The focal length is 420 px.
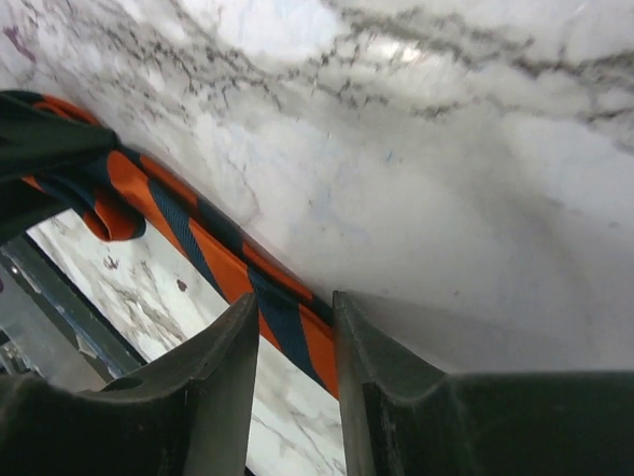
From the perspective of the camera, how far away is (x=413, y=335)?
0.137m

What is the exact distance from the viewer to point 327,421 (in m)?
0.200

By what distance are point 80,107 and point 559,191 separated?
208mm

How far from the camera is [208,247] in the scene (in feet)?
0.549

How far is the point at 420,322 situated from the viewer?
0.437 ft

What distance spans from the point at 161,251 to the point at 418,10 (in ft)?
0.576

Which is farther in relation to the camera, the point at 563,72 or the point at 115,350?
the point at 115,350

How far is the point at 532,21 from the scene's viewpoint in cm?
8.0

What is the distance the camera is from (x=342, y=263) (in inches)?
5.59

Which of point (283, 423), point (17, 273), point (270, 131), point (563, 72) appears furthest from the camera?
point (17, 273)

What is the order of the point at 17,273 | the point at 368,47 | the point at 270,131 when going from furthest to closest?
the point at 17,273 → the point at 270,131 → the point at 368,47

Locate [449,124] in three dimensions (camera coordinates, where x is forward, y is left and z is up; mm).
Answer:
(99, -31, 26)

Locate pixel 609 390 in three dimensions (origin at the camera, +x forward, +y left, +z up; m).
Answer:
(0.033, -0.023, -0.012)

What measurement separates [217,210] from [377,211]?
0.249 ft

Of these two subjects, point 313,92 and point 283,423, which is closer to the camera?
point 313,92

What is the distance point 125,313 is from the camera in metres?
0.309

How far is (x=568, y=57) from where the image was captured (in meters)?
0.079

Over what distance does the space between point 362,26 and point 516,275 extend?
7.1 cm

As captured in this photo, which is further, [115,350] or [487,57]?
[115,350]

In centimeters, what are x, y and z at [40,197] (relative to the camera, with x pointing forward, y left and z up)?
(18.5, 12.3, 1.8)

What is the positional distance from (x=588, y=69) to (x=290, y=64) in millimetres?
72

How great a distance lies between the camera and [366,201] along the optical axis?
0.124 meters

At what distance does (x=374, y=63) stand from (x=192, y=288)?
157mm
